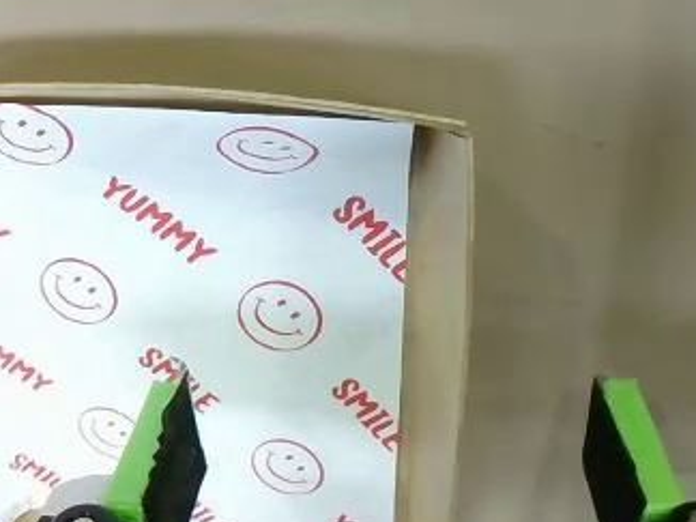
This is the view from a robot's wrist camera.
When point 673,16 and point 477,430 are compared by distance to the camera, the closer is point 673,16.
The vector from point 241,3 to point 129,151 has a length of 3.3 cm.
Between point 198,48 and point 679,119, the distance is 8.9 cm.
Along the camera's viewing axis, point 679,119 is 13.0 cm out.
